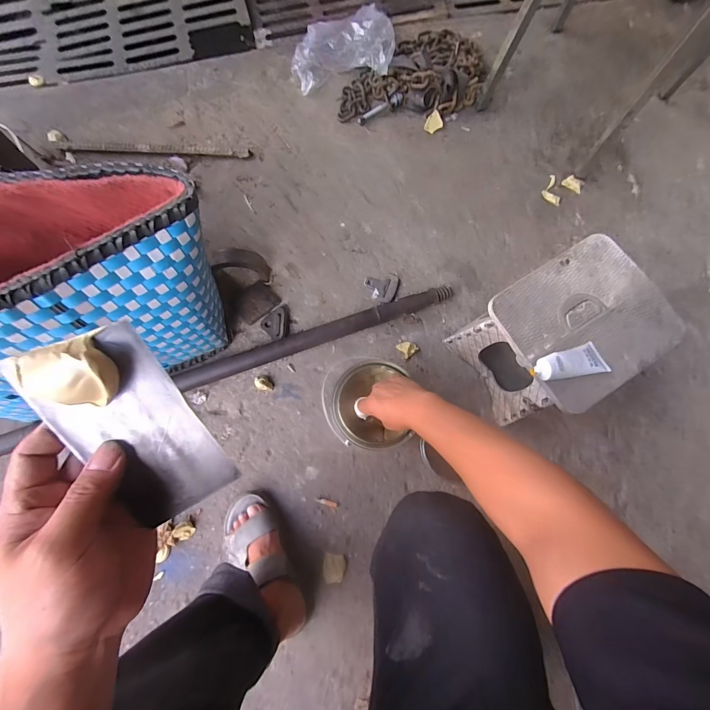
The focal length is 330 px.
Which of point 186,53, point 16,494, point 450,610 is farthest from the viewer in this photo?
point 186,53

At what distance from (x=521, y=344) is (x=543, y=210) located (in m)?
0.531

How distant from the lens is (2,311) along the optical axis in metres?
0.407

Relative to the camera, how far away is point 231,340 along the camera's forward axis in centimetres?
75.9

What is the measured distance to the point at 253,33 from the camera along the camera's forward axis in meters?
1.014

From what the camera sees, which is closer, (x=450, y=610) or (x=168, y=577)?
(x=450, y=610)

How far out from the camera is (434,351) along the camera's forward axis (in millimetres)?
767

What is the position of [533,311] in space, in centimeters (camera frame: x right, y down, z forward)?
(29.8, -7.2, 55.5)

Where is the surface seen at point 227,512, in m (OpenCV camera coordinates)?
(-0.253, 0.312, 0.659)

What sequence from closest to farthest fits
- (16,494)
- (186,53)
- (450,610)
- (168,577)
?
(16,494) → (450,610) → (168,577) → (186,53)

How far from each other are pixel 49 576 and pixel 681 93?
1687mm

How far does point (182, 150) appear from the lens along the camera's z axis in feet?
2.889

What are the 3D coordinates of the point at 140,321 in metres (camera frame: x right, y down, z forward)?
(-0.334, -0.052, 0.518)

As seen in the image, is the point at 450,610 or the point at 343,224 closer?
the point at 450,610

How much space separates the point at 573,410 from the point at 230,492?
64.0 centimetres

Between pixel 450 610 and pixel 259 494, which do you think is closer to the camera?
pixel 450 610

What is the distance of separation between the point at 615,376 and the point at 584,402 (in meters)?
0.069

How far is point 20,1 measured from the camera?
103.5 cm

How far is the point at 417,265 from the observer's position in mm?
814

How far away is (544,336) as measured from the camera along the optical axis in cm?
54.9

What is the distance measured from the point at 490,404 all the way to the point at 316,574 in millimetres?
501

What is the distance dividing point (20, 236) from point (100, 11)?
103.0 centimetres

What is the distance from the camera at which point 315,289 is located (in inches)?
31.35
